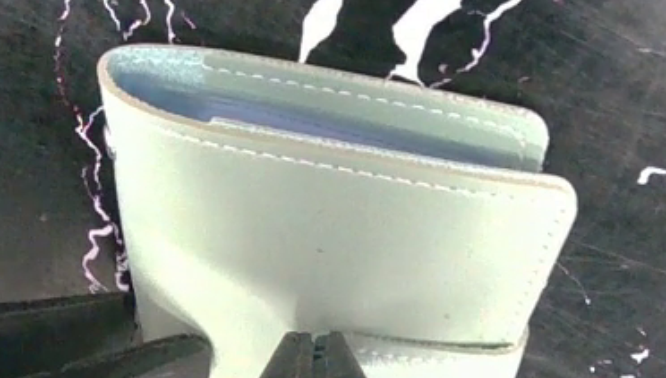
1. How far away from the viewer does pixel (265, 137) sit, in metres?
0.129 m.
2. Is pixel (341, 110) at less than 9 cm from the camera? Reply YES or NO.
NO.
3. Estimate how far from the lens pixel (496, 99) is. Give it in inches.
5.0 in.
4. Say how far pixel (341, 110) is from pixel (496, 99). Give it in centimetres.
2.6 cm.
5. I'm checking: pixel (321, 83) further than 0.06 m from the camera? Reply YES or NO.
YES.
